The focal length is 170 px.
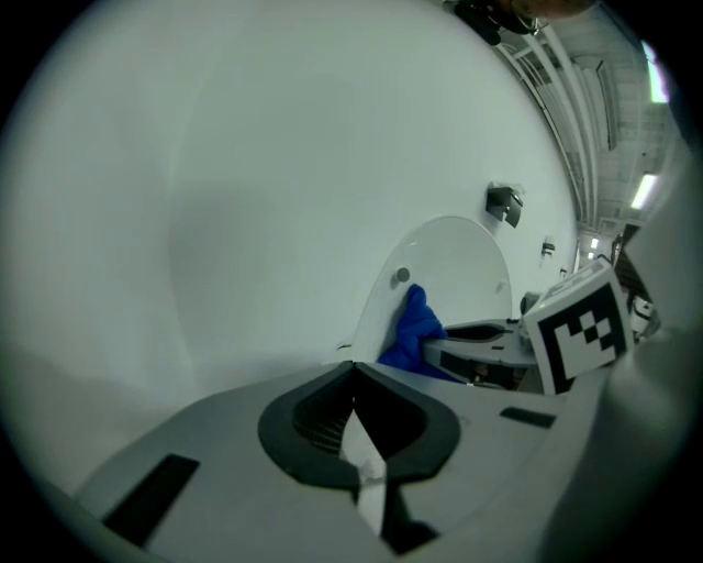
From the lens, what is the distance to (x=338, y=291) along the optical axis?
0.459 metres

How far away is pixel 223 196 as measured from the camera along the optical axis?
0.993ft

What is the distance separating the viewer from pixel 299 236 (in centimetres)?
38.7

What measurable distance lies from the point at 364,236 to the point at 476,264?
0.935ft

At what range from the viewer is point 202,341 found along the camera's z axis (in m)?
0.368

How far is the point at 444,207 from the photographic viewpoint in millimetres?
494

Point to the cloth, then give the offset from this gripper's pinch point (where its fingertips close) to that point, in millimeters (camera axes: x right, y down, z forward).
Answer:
(416, 330), offset (61, 0, 56)

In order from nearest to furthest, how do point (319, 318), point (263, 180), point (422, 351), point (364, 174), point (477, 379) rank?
1. point (477, 379)
2. point (422, 351)
3. point (263, 180)
4. point (364, 174)
5. point (319, 318)

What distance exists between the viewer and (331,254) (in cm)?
42.4

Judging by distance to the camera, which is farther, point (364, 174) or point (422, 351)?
point (364, 174)

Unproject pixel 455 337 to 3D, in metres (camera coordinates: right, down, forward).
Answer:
(0.121, 0.066, 0.170)

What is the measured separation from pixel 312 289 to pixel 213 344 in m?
0.342

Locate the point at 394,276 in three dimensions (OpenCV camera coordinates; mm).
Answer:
(44, -4, 166)

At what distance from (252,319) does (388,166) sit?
22.12 inches

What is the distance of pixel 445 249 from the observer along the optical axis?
0.639ft

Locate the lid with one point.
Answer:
(456, 265)

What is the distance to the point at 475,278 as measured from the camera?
0.740 feet

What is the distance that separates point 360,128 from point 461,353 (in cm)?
52.8

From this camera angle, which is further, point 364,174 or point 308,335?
point 308,335
